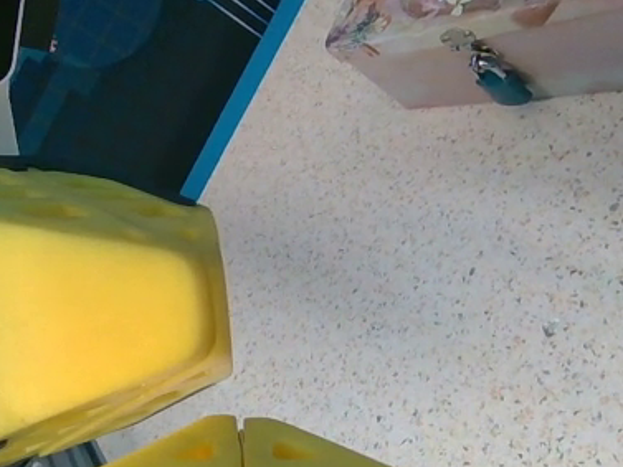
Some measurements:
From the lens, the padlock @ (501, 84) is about 400mm away.
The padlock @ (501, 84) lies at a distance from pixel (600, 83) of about 53mm.
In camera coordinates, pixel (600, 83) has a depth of 378mm.
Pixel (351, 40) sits 448mm from the camera.
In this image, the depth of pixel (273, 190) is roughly 611mm.
